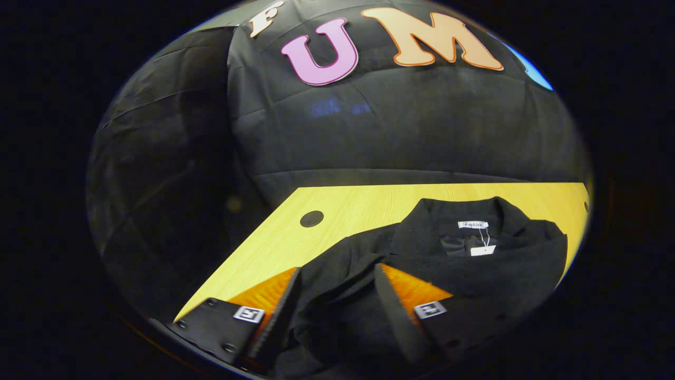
How far is the table at 342,211 from where the picture was taken in inches?
The table at 342,211 appears at a camera distance of 13.1 inches.
How far away from the viewer does the spot at 400,316 sit in inches?
The camera depth at the spot at 400,316 is 2.6 inches.
Could you estimate how far the spot at 478,164 is from the camera in inches?
Along the camera's viewing axis, the spot at 478,164 is 13.9 inches out.
What depth would a depth sensor at the camera report for the spot at 264,311 in inches?
Along the camera's viewing axis, the spot at 264,311 is 2.6 inches out.
distance from the spot at 215,231 to the table at 342,211 in inches?
Straight-line distance, the spot at 215,231 to the table at 342,211: 32.7 inches.
